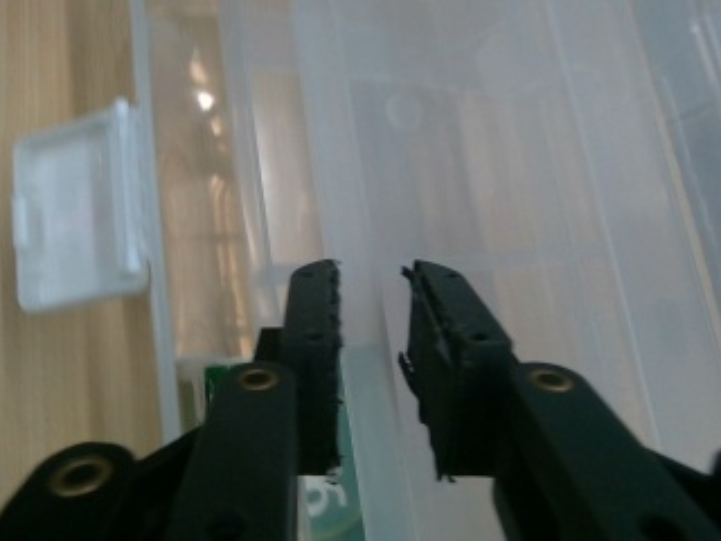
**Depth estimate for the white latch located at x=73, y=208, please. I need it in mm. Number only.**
180

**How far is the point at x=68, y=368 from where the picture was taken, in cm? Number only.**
22.2

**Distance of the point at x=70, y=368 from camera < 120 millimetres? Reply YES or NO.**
NO

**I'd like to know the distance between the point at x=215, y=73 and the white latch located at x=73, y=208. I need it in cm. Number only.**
15.2

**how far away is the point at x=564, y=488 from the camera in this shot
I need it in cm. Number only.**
5.5

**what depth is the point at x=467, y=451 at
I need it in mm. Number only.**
79

